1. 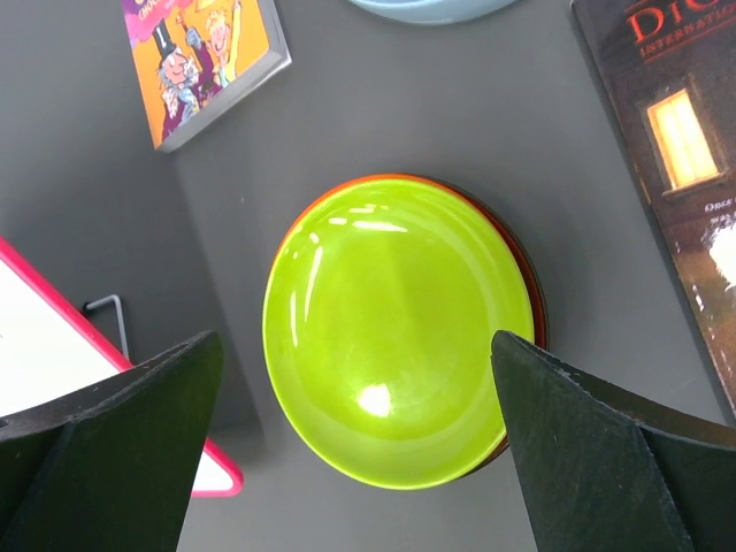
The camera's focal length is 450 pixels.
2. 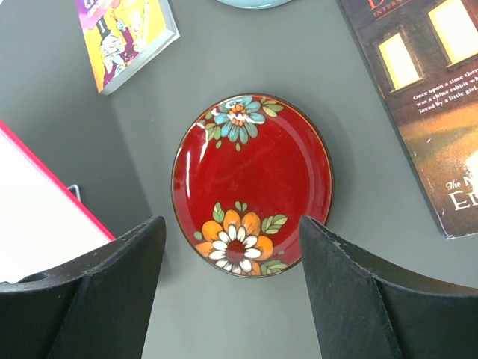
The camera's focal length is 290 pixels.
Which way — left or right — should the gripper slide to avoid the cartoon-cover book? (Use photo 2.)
right
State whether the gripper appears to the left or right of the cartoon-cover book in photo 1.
right
